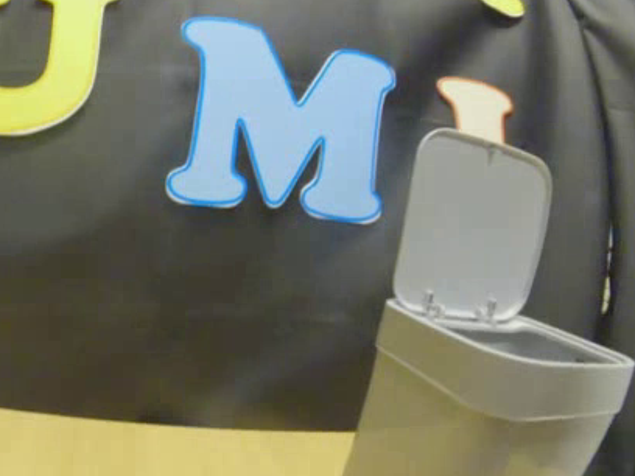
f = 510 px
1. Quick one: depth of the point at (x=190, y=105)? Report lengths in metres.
0.625 m
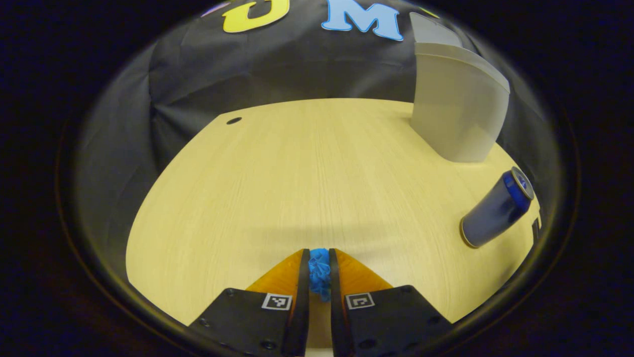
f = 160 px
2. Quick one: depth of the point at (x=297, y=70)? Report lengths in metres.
0.414 m
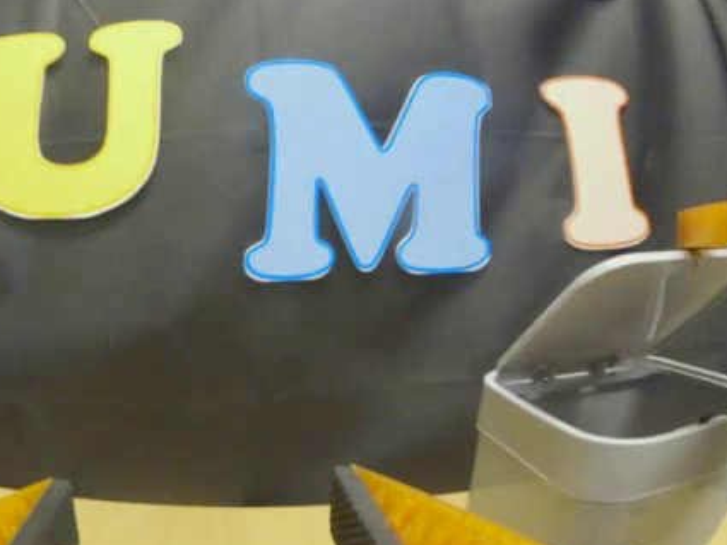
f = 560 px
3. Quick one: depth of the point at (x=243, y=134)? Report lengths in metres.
0.556 m
